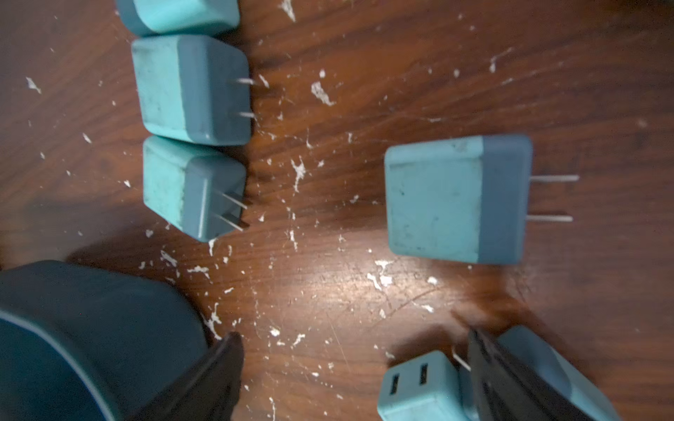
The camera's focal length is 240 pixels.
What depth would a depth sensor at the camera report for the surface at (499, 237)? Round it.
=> 8 centimetres
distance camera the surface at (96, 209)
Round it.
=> 20 centimetres
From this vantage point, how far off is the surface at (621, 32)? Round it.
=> 8 centimetres
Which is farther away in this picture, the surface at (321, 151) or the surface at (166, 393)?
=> the surface at (321, 151)
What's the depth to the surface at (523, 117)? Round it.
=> 9 centimetres
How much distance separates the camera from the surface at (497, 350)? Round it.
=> 8 centimetres
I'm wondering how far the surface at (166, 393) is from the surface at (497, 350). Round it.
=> 10 centimetres
